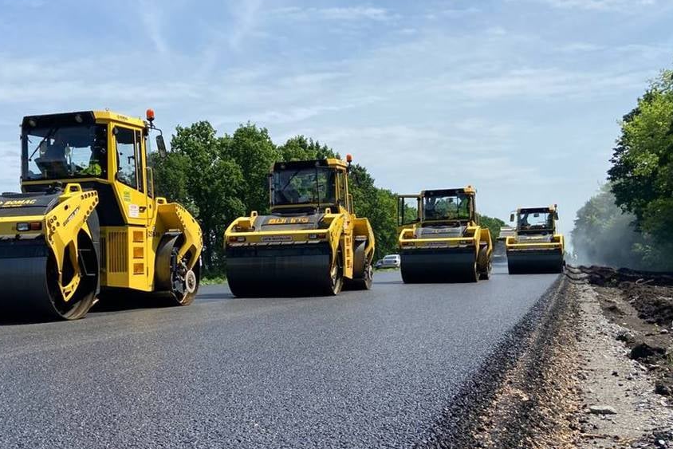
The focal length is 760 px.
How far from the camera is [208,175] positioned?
50.0 meters

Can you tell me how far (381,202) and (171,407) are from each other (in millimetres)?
75102

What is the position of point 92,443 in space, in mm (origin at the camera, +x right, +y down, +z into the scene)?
(-1142, 1026, 3446)

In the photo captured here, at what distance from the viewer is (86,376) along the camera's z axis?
17.1ft

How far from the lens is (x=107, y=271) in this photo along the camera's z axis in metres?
10.4

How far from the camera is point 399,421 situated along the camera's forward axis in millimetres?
4079

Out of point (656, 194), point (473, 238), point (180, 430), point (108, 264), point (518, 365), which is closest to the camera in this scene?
point (180, 430)

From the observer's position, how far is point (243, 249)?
1421 cm

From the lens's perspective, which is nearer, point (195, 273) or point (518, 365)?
point (518, 365)

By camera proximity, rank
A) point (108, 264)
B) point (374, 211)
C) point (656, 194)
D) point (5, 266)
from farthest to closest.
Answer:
point (374, 211), point (656, 194), point (108, 264), point (5, 266)

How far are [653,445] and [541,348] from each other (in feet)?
10.5

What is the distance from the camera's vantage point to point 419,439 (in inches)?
147

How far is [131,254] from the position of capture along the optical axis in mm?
10701

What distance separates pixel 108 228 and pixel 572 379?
6.74 m

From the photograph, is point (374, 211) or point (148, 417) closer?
point (148, 417)

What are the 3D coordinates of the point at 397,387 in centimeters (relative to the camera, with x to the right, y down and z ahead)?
(39, 107, 498)

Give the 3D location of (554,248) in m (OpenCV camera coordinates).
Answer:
(7.15, 0.80, 25.77)

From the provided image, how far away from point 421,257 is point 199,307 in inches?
367

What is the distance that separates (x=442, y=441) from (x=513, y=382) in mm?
2001

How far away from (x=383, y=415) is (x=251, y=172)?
48.2 meters

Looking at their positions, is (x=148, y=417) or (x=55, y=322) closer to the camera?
(x=148, y=417)

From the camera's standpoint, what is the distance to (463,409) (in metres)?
4.49

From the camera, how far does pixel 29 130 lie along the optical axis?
10.6 m
